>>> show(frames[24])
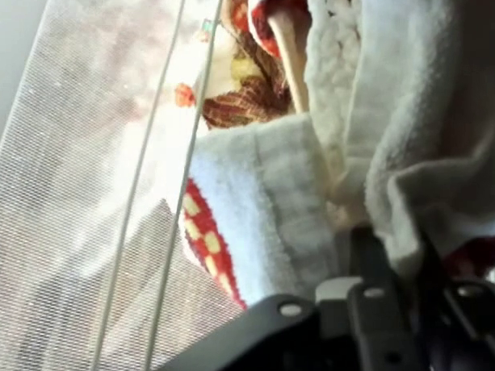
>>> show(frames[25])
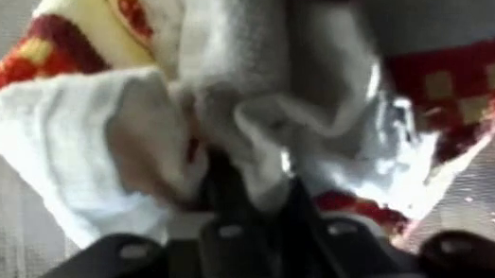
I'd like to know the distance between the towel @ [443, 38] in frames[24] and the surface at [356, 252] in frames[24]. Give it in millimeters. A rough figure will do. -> My estimate is 59mm.
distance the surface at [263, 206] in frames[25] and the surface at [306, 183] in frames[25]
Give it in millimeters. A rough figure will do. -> Close to 18mm.
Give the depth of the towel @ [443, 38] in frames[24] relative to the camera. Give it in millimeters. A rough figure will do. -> Close to 147mm.
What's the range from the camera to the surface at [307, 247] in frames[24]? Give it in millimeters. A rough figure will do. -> Roughly 158mm from the viewpoint.
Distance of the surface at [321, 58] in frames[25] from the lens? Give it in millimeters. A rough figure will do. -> About 159mm.
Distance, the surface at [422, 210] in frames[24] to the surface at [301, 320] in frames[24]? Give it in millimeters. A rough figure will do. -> Roughly 56mm.
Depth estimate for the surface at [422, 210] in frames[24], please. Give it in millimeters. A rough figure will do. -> Approximately 153mm.
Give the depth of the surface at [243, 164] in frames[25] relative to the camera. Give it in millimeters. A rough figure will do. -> About 155mm from the camera.
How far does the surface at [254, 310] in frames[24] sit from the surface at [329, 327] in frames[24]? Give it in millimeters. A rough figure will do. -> They're about 17mm apart.
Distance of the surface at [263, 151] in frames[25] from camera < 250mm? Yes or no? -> Yes
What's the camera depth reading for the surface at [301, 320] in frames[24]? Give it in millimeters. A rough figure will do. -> Looks like 115mm.
